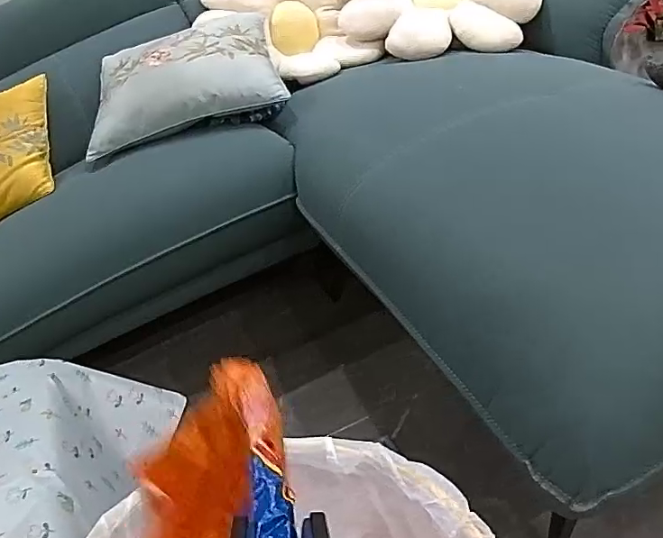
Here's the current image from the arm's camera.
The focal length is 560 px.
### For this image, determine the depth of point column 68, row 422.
17.7 in from the camera.

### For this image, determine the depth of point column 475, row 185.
26.2 in from the camera.

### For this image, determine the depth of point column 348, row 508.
12.6 in from the camera.

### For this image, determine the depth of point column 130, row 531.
11.4 in from the camera.

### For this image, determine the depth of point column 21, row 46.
49.8 in from the camera.

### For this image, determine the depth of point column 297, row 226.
40.4 in from the camera.

